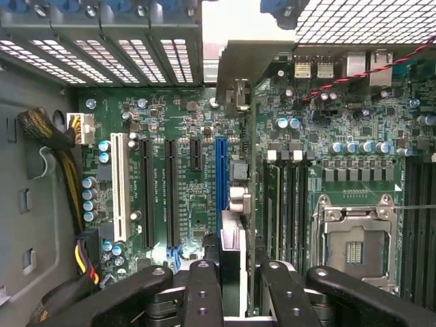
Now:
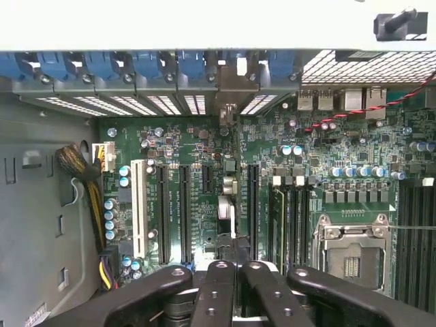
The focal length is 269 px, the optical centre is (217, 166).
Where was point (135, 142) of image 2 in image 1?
[116, 115]
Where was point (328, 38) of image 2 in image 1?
out of view
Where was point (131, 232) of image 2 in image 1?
[112, 213]
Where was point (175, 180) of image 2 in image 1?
[160, 157]
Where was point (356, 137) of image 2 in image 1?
[359, 109]
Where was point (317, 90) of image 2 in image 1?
[315, 56]
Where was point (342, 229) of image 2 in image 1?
[343, 211]
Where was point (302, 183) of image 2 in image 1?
[300, 158]
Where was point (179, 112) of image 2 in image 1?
[162, 77]
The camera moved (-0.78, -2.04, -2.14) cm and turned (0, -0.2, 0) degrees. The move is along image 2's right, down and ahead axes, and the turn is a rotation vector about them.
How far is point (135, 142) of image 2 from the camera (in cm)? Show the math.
Match in image 1: (116, 115)
Lens distortion: small
Corrected for the turn = (116, 115) rotated by (0, 0.2, 0) degrees = (117, 115)
Disparity in y = 115 − 142 = -27 px
Pixels from centre = 115 − 166 = -51 px
Depth = (focal length × move down − pixels from centre × move ahead) / disparity = (269 × (-2.04) − (-51) × (-2.14)) / (-27) = (-548.76 − 109.14) / (-27) = -657.9 / (-27) = 24.4 cm
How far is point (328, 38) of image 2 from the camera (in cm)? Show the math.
Match in image 1: out of view, so can't triangulate
Depth ≈ 9.2 cm
